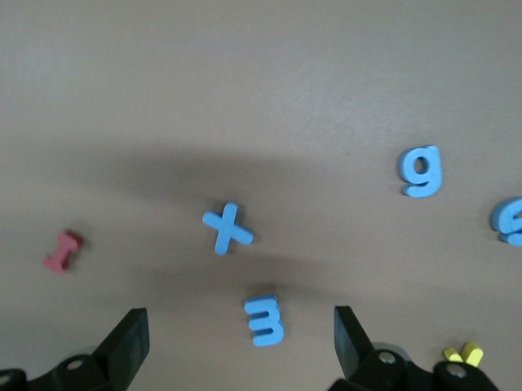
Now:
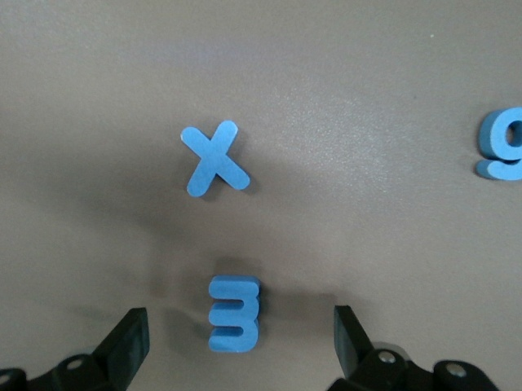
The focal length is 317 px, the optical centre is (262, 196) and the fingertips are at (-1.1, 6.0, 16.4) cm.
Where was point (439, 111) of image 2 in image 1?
[366, 157]
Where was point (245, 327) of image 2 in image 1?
[274, 327]
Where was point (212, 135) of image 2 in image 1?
[222, 214]
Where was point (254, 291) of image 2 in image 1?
[274, 304]
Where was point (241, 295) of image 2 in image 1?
[266, 308]
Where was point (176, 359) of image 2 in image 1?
[236, 355]
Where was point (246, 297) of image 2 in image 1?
[269, 308]
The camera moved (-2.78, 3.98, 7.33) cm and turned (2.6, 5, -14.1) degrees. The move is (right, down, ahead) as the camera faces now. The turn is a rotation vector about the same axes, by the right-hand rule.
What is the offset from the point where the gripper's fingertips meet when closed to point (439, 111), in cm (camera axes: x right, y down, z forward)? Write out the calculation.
In image 1: (366, 157)
Lens distortion: small
Without the rotation = (366, 157) rotated by (-2.6, -5, 14.1) degrees = (341, 195)
Parallax in x = 341 - 439 = -98 px
Pixels from centre = 341 - 262 = 79 px
Depth = (focal length * move right - pixels from centre * move ahead) / parallax = (317 * (-2.78) - 79 * 7.33) / (-98) = (-881.26 - 579.07) / (-98) = -1460.33 / (-98) = 14.9 cm
Right of the camera = (x - centre x) * depth / focal length = (439 - 262) * 14.9 / 317 = 8.3 cm
Down from the camera = (y - centre y) * depth / focal length = (111 - 196) * 14.9 / 317 = -4.0 cm
From the fingertips = (right, down, depth) - fingertips = (8.3, -4.0, 14.9) - (-1.1, 6.0, 16.4) = (9.4, -10.0, -1.5) cm
Between the fingers? no
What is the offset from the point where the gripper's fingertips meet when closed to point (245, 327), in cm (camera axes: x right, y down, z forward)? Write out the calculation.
In image 1: (274, 327)
Lens distortion: small
Without the rotation = (274, 327) rotated by (-2.6, -5, 14.1) degrees = (212, 340)
Parallax in x = 212 - 245 = -33 px
Pixels from centre = 212 - 262 = -50 px
Depth = (focal length * move right - pixels from centre * move ahead) / parallax = (317 * (-2.78) - (-50) * 7.33) / (-33) = (-881.26 - (-366.5)) / (-33) = -514.76 / (-33) = 15.6 cm
Right of the camera = (x - centre x) * depth / focal length = (245 - 262) * 15.6 / 317 = -0.8 cm
Down from the camera = (y - centre y) * depth / focal length = (327 - 196) * 15.6 / 317 = 6.4 cm
From the fingertips = (right, down, depth) - fingertips = (-0.8, 6.4, 15.6) - (-1.1, 6.0, 16.4) = (0.3, 0.4, -0.8) cm
Between the fingers? yes
